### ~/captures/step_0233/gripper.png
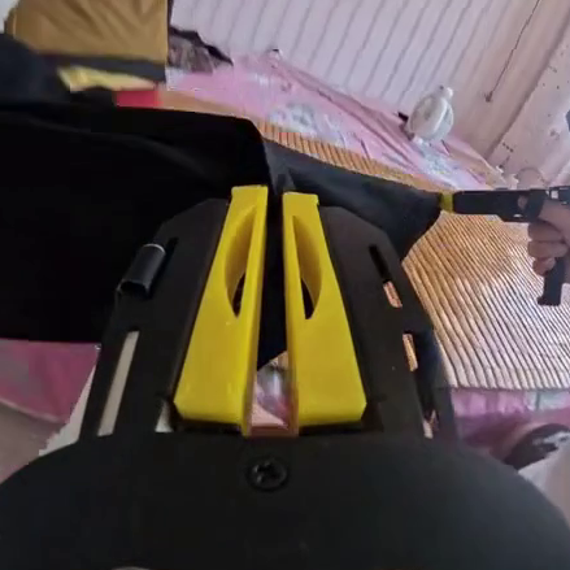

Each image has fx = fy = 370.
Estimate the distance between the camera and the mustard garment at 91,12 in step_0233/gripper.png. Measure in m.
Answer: 0.51
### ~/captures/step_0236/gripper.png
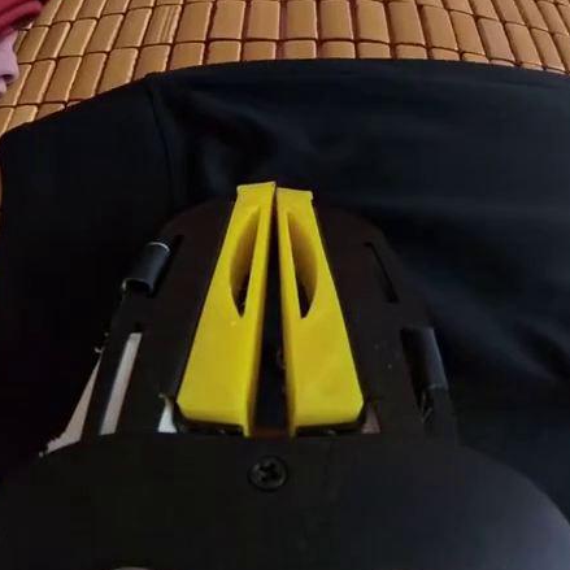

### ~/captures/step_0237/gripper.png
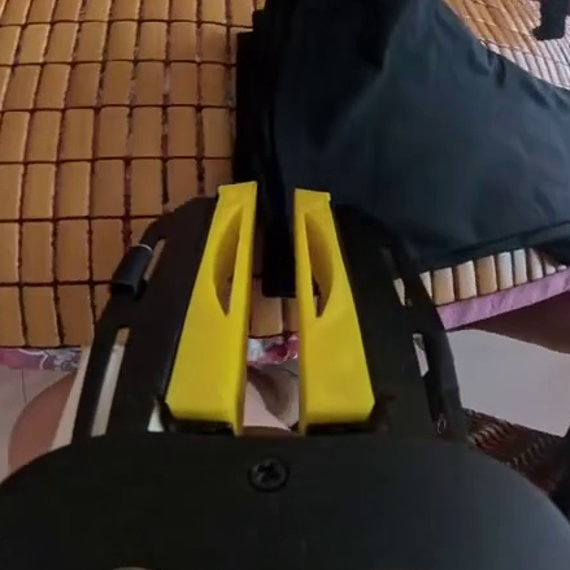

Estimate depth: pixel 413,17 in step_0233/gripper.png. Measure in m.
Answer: 1.97
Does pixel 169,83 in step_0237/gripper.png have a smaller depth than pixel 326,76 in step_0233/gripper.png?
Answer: Yep.
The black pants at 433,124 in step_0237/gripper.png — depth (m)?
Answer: 0.31
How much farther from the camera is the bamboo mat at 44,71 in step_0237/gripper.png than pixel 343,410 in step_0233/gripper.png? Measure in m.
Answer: 0.16
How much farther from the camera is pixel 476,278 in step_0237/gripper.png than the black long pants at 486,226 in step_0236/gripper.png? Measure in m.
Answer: 0.15
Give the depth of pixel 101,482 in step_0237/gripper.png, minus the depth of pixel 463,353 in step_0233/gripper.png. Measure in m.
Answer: -0.64
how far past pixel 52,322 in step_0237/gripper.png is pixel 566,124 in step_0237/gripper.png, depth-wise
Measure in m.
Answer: 0.17
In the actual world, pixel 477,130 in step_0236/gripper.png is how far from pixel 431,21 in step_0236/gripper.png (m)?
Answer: 0.11
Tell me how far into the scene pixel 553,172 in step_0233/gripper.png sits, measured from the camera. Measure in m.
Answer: 2.05
